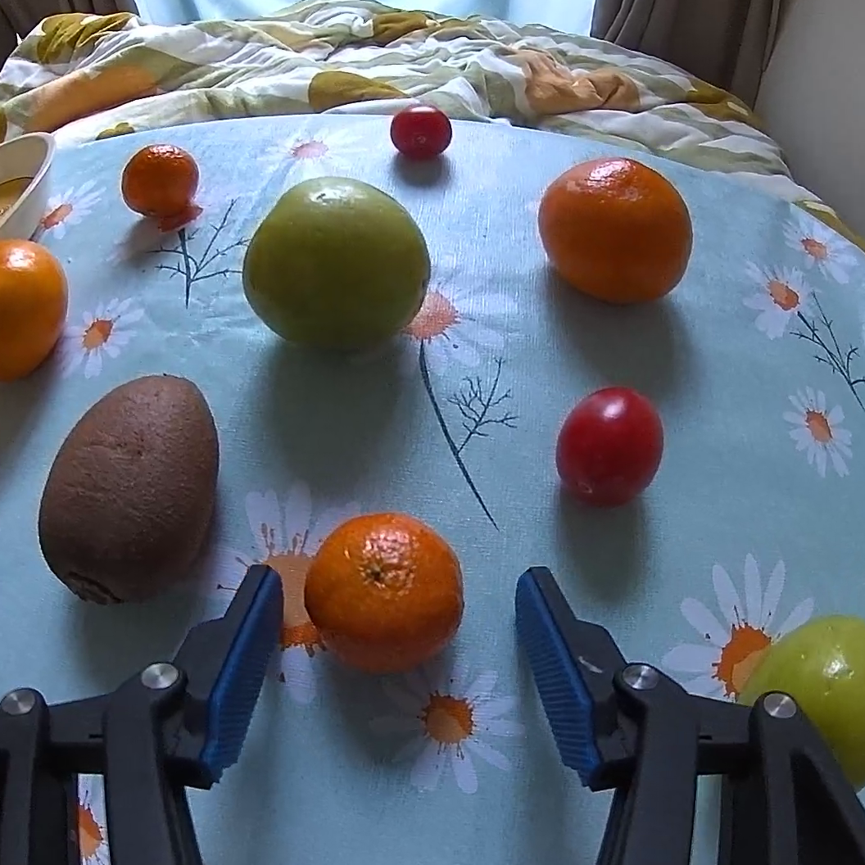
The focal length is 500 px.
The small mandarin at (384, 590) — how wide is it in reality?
Looks like 3.4 centimeters.
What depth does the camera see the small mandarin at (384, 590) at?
The camera is 10.0 centimeters from the small mandarin at (384, 590).
